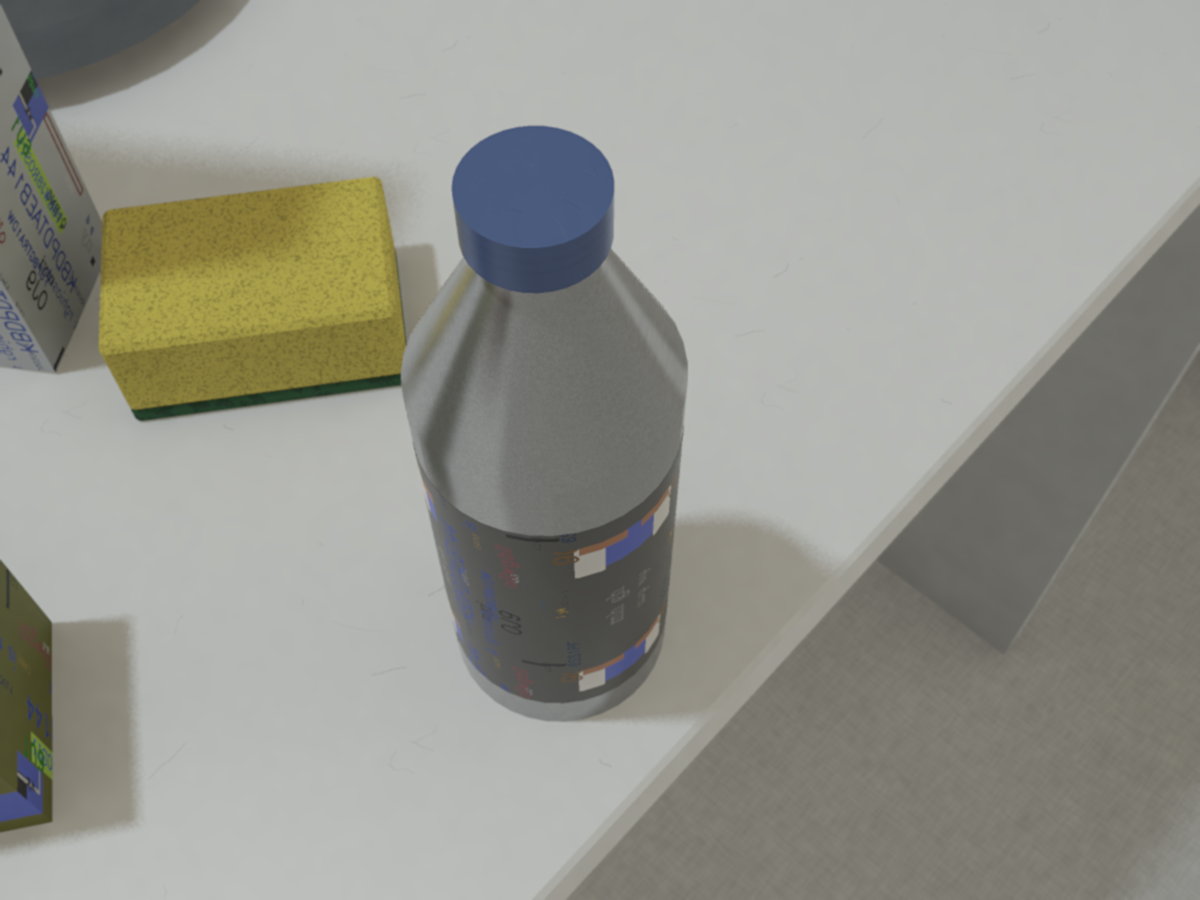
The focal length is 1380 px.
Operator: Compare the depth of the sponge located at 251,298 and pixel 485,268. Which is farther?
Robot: sponge located at 251,298
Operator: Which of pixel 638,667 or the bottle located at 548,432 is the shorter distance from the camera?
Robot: bottle located at 548,432
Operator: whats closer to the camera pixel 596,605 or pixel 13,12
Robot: pixel 596,605
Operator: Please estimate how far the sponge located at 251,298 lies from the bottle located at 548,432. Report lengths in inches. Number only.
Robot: 7.4
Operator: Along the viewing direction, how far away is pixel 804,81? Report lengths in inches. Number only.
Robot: 21.2
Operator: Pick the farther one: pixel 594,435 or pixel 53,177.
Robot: pixel 53,177
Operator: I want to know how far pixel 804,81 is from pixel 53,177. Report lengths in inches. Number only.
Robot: 11.0
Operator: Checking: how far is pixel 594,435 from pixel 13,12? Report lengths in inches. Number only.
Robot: 15.7
